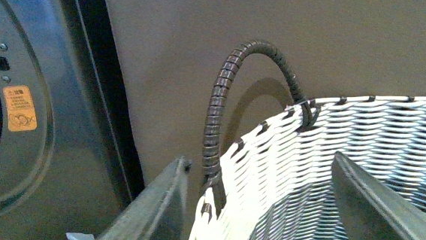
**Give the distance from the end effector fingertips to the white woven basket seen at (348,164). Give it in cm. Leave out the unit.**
3.1

